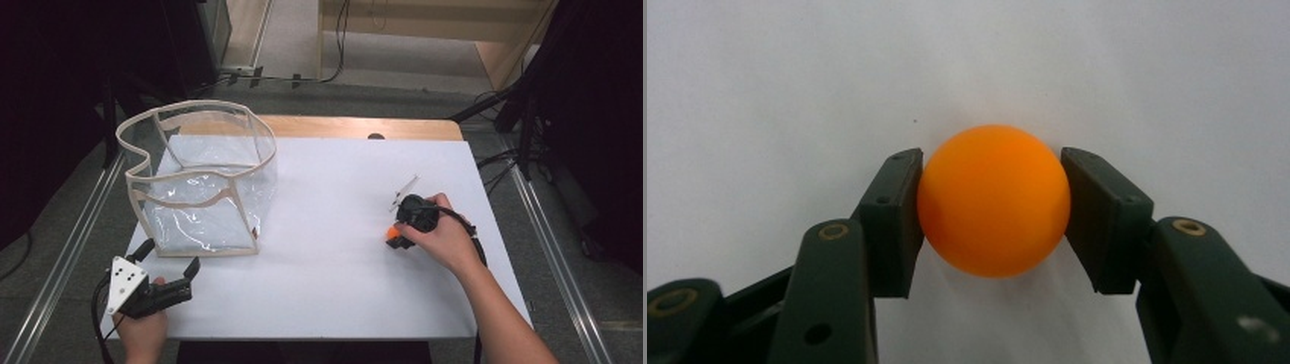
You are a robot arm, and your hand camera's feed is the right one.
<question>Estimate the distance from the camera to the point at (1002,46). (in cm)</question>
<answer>About 10.8 centimeters.</answer>
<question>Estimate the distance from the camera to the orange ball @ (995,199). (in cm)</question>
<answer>About 7.8 centimeters.</answer>
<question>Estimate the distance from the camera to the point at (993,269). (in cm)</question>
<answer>About 7.9 centimeters.</answer>
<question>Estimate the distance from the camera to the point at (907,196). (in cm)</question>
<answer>About 7.8 centimeters.</answer>
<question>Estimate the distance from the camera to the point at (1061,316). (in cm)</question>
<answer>About 10.9 centimeters.</answer>
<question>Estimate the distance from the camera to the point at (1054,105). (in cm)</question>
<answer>About 10.8 centimeters.</answer>
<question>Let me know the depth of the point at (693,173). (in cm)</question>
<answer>About 11.4 centimeters.</answer>
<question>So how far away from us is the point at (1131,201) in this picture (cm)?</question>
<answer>About 7.0 centimeters.</answer>
